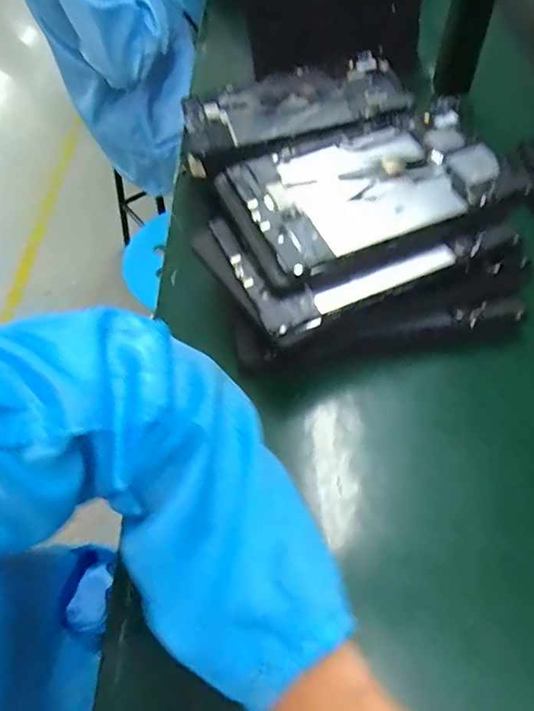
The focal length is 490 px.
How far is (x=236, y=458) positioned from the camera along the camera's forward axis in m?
0.29

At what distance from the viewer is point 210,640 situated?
0.26 m

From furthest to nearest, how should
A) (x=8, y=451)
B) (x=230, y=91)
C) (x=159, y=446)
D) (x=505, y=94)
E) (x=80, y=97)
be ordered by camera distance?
(x=80, y=97) → (x=505, y=94) → (x=230, y=91) → (x=159, y=446) → (x=8, y=451)

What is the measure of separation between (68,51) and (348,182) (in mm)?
826

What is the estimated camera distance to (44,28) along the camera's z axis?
39.23 inches

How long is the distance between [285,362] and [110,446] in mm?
183

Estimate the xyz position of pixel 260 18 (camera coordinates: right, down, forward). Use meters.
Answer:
(-0.010, -0.500, 0.739)

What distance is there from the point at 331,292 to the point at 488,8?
0.45 m

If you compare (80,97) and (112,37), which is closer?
(112,37)

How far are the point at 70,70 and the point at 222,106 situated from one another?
65.7 centimetres

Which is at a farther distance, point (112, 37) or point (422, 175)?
point (112, 37)

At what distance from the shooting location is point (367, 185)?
1.472ft

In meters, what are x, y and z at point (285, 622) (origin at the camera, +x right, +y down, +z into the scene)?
(0.010, 0.141, 0.260)

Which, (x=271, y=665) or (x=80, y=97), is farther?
(x=80, y=97)

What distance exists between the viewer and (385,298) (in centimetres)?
41.0

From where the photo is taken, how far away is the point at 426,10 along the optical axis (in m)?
0.67

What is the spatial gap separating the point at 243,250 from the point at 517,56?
0.67m

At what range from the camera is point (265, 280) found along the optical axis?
1.345 feet

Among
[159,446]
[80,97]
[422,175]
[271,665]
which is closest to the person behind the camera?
[271,665]

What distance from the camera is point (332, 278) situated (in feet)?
1.37

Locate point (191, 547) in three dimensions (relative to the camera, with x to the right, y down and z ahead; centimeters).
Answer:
(-4.2, 10.8, 27.5)

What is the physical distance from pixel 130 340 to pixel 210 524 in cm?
12.4

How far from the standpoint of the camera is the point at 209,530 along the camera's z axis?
0.28 meters
